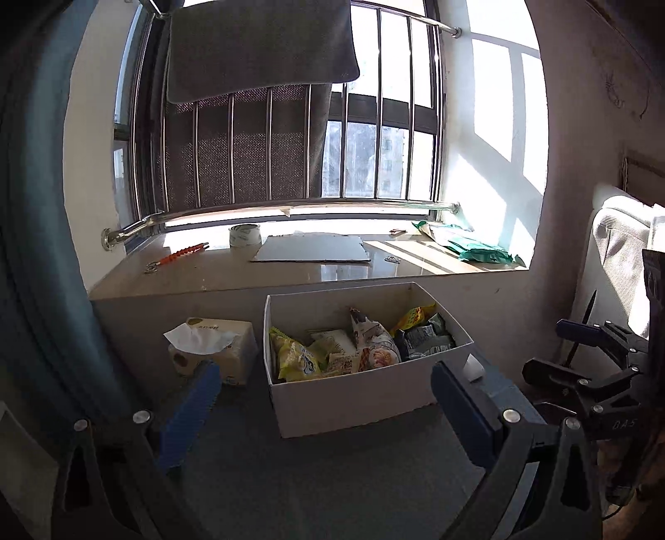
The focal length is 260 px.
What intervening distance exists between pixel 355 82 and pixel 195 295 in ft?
2.78

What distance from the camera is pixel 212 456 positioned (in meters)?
0.27

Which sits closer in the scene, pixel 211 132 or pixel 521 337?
pixel 211 132

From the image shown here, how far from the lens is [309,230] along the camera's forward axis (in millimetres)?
827

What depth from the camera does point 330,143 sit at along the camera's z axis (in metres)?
0.78

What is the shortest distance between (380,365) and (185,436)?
0.30 m

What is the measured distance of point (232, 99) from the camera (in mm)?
622

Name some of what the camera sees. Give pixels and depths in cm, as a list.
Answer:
- patterned bag [373, 340]: 39.2 cm
- grey-green packet [424, 338]: 37.2 cm
- tissue pack [208, 344]: 36.4 cm
- white cardboard box [353, 398]: 29.5 cm
- yellow bag [415, 318]: 41.5 cm
- yellow-green bag [295, 357]: 35.1 cm

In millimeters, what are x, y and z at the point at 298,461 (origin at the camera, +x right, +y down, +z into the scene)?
(-38, 227, 277)

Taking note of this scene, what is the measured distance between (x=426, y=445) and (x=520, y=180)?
2.540ft

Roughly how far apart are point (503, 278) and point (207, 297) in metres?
0.73

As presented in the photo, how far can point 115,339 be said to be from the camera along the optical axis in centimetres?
43.7

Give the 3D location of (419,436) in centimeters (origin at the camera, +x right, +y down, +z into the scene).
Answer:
(13.4, 21.6, 30.7)

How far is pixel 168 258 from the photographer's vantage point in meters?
0.58

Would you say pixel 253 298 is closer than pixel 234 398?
No

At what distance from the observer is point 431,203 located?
91.8 cm

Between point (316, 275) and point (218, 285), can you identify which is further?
point (316, 275)

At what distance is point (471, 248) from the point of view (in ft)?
2.03
